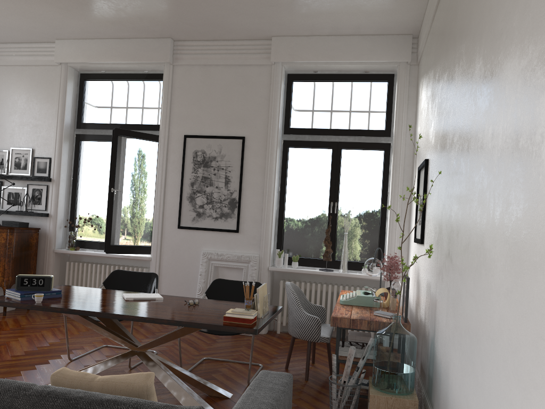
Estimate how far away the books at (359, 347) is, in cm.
409.4
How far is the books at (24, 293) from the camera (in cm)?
394.0
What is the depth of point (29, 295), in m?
3.931
